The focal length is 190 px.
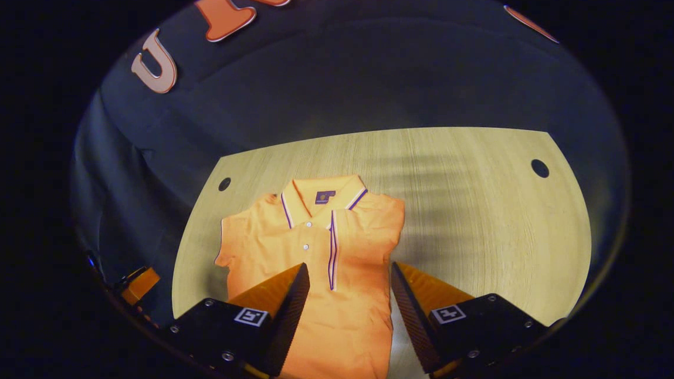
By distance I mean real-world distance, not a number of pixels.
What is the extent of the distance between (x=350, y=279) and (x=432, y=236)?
0.146 m

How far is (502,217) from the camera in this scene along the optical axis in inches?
8.80

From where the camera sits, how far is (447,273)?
0.215m

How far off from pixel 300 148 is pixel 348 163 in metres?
0.160

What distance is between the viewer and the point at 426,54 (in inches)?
7.85

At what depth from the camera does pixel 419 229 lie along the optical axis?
0.892 feet

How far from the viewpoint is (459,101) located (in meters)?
0.277

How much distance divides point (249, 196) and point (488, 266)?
523 millimetres

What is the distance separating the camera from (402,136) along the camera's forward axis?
15.56 inches

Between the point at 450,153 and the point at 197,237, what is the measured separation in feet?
2.261

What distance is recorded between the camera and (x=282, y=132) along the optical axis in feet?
1.536

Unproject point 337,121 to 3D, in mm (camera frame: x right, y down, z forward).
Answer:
(-1, -178, 409)

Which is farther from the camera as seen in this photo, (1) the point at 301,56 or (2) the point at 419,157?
(2) the point at 419,157

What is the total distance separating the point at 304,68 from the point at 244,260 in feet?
1.402

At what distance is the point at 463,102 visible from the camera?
276 millimetres

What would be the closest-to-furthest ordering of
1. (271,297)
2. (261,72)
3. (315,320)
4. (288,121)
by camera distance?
1. (271,297)
2. (315,320)
3. (261,72)
4. (288,121)

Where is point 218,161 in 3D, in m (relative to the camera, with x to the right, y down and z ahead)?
(-0.457, -0.120, 0.617)

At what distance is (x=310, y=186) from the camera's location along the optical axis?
38.9 cm

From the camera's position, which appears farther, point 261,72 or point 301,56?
point 261,72

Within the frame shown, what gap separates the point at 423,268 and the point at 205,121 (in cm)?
65.6

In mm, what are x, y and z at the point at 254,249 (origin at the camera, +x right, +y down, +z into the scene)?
(-162, 133, 329)

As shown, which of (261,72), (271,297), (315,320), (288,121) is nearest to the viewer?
(271,297)

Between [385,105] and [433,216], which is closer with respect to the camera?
[433,216]
